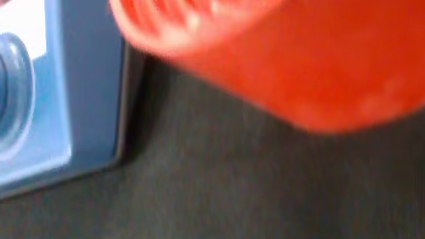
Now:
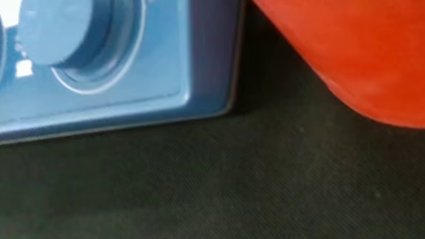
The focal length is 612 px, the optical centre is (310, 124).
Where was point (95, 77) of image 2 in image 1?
[5, 141]
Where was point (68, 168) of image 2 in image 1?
[10, 224]
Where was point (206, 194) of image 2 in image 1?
[106, 238]
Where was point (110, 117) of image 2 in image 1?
[19, 178]
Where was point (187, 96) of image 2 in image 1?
[70, 153]
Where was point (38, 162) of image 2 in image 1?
out of view
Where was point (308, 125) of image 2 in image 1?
[185, 165]
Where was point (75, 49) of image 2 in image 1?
out of view
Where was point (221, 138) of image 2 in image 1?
[121, 184]
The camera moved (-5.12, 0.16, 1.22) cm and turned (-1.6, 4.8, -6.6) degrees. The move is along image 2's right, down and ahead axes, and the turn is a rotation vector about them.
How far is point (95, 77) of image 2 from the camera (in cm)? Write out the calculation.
Match in image 1: (5, 141)
Lens distortion: small
With the camera's turn undone = (5, 141) rotated by (1.6, -4.8, 6.6) degrees = (-61, 84)
Parallax in x = -61 - 95 = -156 px
Pixels from centre = -61 - 310 = -371 px
Depth = (focal length × move right - pixels from centre × move ahead) / parallax = (612 × (-5.12) - (-371) × 1.22) / (-156) = (-3133.44 - (-452.62)) / (-156) = -2680.82 / (-156) = 17.2 cm
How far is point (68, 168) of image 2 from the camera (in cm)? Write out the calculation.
Match in image 1: (10, 224)
Lens distortion: small
With the camera's turn undone = (10, 224) rotated by (1.6, -4.8, 6.6) degrees = (-64, 171)
Parallax in x = -64 - 68 = -132 px
Pixels from centre = -64 - 310 = -374 px
Depth = (focal length × move right - pixels from centre × move ahead) / parallax = (612 × (-5.12) - (-374) × 1.22) / (-132) = (-3133.44 - (-456.28)) / (-132) = -2677.16 / (-132) = 20.3 cm
